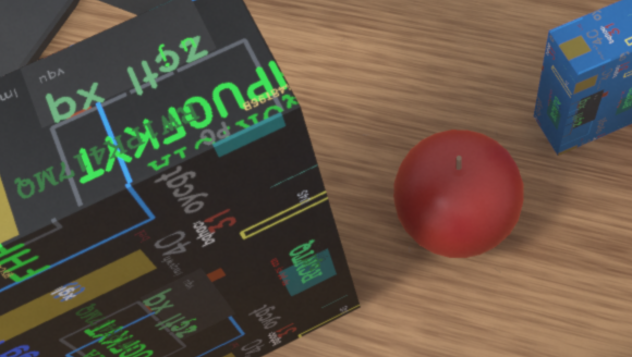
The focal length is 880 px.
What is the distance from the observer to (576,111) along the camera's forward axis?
43.4 cm

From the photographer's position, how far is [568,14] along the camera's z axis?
513 millimetres

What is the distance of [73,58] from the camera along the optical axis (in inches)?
11.25

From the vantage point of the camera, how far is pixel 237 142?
0.881 ft

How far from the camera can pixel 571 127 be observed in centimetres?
44.9

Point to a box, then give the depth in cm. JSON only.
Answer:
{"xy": [616, 64], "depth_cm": 40.7}

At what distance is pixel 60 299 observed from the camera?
0.304 meters

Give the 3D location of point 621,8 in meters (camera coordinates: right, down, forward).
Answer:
(0.145, -0.081, 0.412)

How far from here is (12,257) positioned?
0.268 meters

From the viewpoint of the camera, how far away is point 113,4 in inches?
14.42
